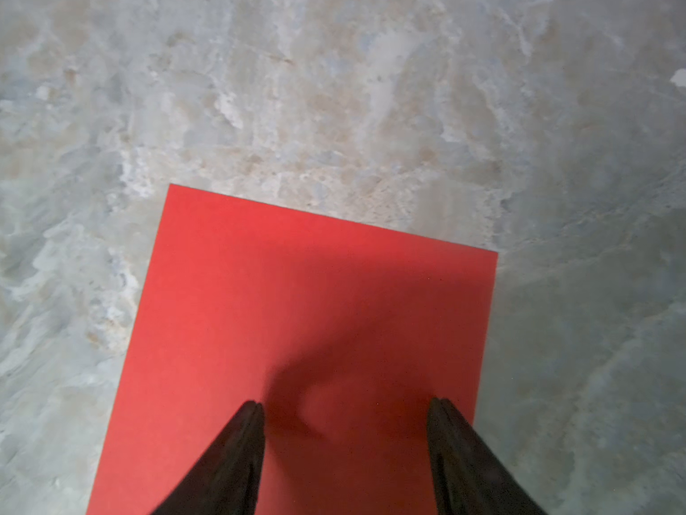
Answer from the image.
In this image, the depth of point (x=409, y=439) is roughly 10.1 cm.
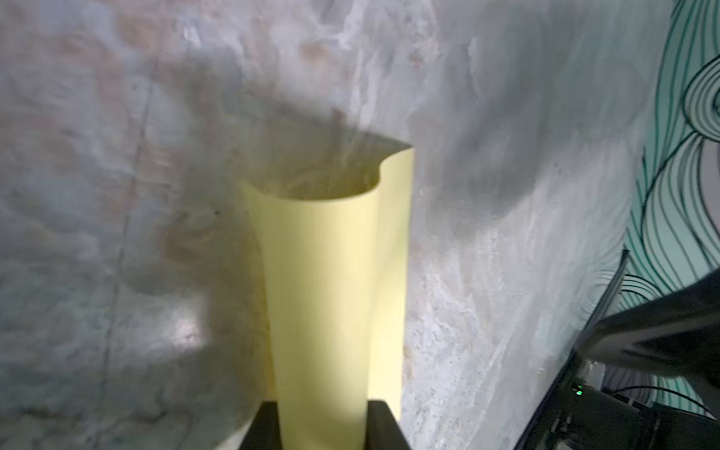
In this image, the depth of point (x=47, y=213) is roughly 5.5 cm.
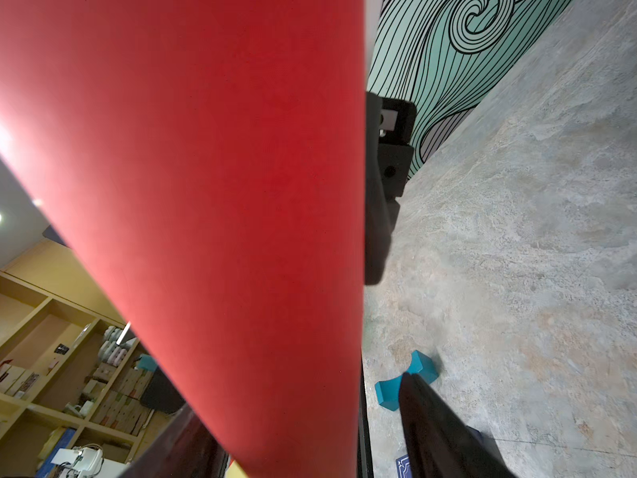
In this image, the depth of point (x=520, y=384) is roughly 24.6 cm.
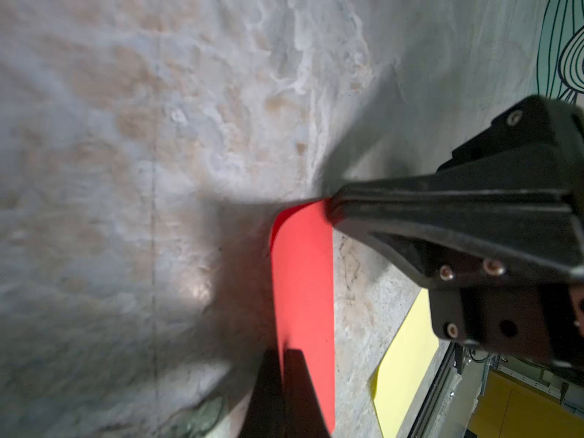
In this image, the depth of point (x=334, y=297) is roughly 12.4 cm.
